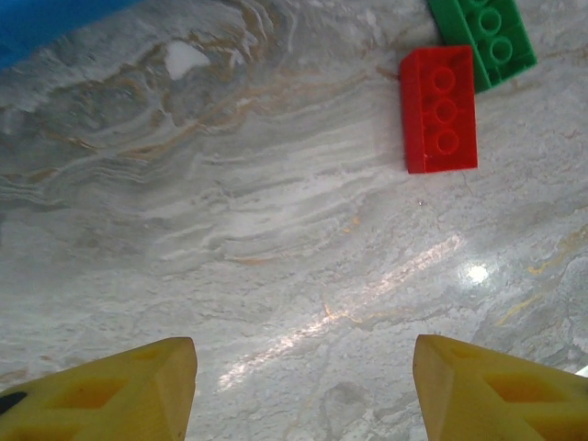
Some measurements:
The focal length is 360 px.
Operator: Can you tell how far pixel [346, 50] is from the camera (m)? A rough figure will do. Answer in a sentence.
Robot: From where the picture was taken, pixel [346, 50] is about 0.20 m away.
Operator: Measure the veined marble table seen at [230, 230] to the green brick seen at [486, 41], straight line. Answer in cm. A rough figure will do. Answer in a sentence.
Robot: The Euclidean distance from the veined marble table seen at [230, 230] to the green brick seen at [486, 41] measures 17 cm.
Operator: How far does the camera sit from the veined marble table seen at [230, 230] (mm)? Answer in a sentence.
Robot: The camera is separated from the veined marble table seen at [230, 230] by 199 mm.
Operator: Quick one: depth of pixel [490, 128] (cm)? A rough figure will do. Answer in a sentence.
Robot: Relative to the camera, pixel [490, 128] sits at a depth of 22 cm.
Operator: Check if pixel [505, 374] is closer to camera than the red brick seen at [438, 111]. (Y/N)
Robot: Y
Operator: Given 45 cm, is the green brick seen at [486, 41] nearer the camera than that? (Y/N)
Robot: Y
